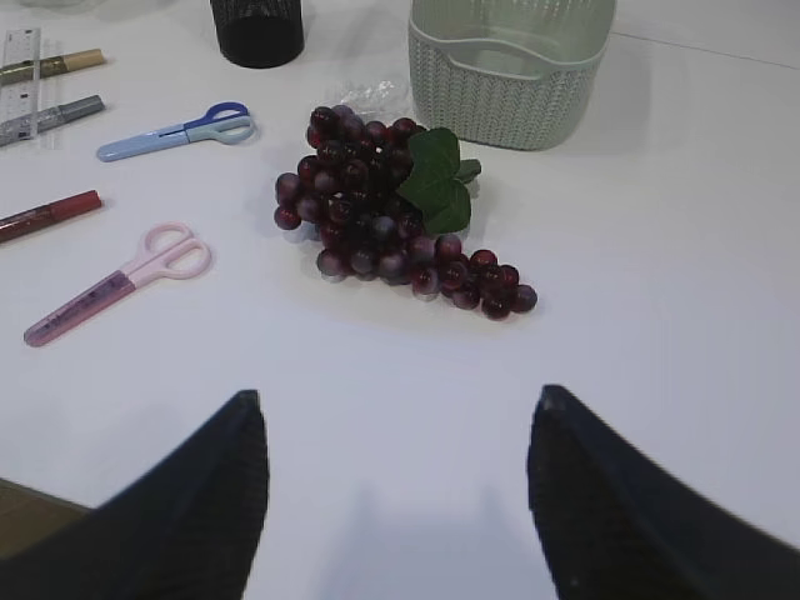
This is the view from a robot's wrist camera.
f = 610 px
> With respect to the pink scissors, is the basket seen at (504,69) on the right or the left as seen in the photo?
right
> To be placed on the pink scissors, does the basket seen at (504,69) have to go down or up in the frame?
down
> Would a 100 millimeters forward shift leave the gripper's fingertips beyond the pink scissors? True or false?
False
